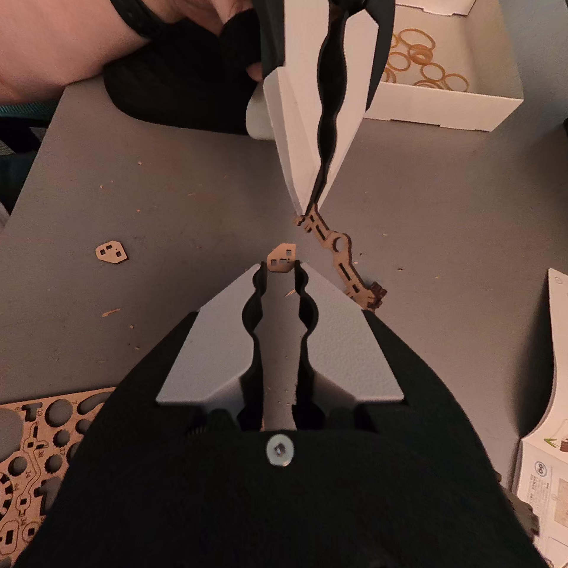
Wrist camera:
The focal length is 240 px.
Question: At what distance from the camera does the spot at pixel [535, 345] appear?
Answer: 7.6 inches

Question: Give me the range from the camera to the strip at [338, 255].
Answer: 4.9 inches

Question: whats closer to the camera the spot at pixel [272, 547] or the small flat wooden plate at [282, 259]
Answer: the spot at pixel [272, 547]

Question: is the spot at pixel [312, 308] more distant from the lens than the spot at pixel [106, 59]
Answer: no

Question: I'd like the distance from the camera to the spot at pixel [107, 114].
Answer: 8.6 inches

